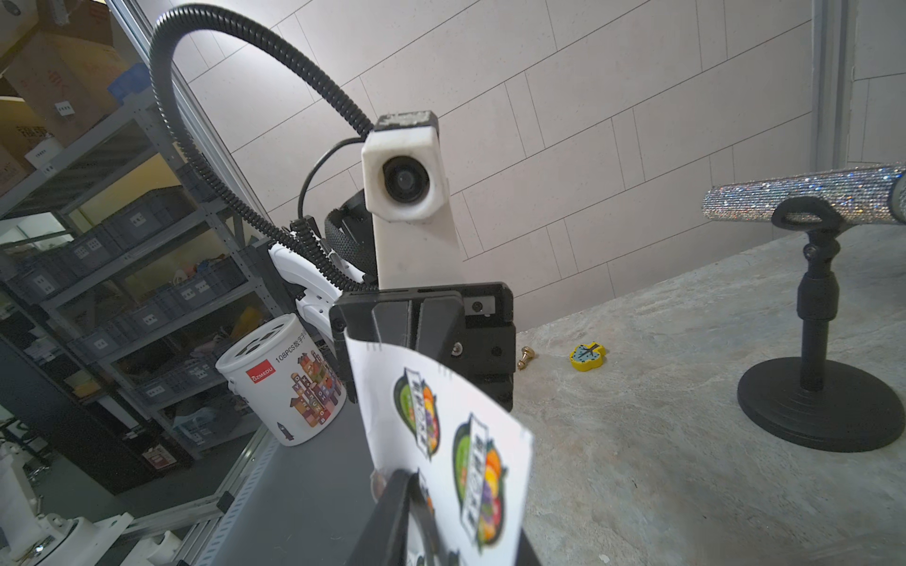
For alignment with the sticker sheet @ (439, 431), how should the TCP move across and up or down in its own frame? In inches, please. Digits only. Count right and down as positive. +0.0, -1.3
